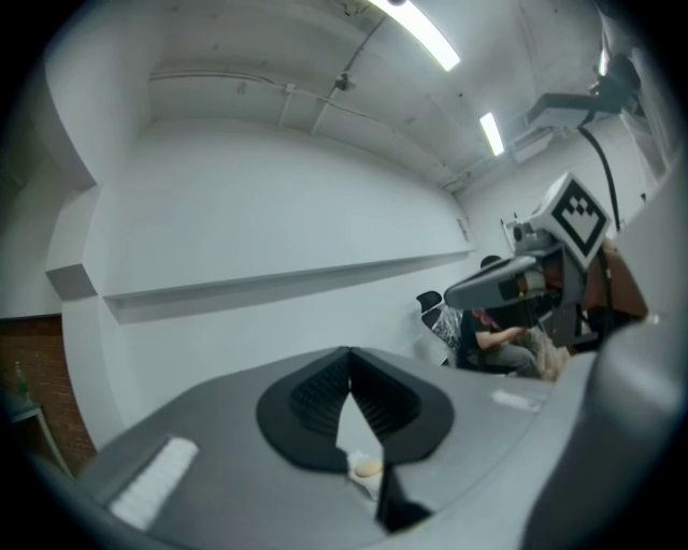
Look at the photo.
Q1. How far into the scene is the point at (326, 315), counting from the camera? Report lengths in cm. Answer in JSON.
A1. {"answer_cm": 111}

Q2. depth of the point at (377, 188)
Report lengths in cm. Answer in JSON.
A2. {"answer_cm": 168}

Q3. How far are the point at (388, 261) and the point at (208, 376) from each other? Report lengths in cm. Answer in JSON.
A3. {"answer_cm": 153}

